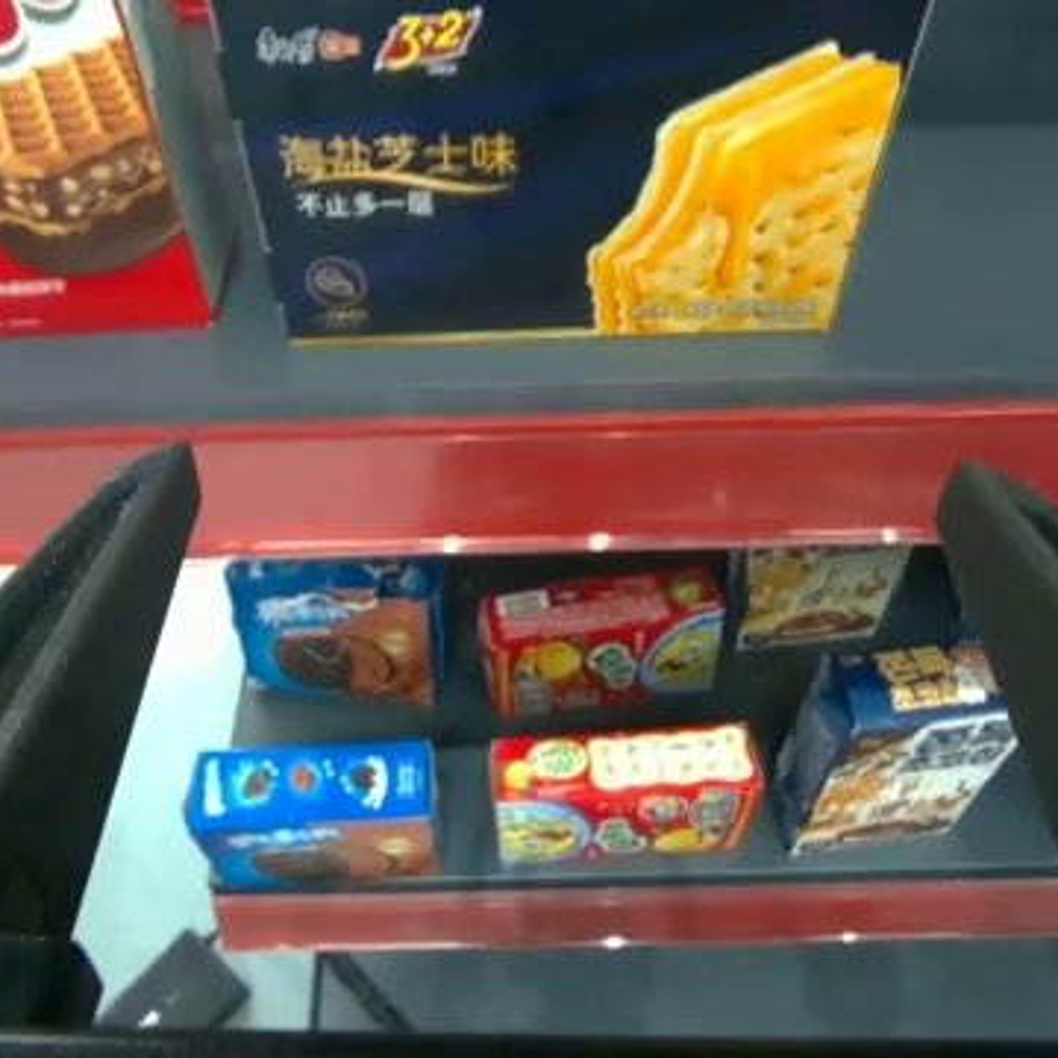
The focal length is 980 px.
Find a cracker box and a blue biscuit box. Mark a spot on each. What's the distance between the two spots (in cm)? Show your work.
Cracker box: pixel (624, 792), depth: about 52.3 cm
Blue biscuit box: pixel (304, 812), depth: about 49.7 cm
Difference in the image plane: about 16.7 cm
Depth difference = 52.3 - 49.7 = 2.6 cm
Total distance = sqrt(difference in the image plane^2 + depth difference^2) = sqrt(16.7^2 + 2.6^2) = 16.9 cm
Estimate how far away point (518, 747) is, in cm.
54.1
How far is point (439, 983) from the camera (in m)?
0.84
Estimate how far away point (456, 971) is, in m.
0.85
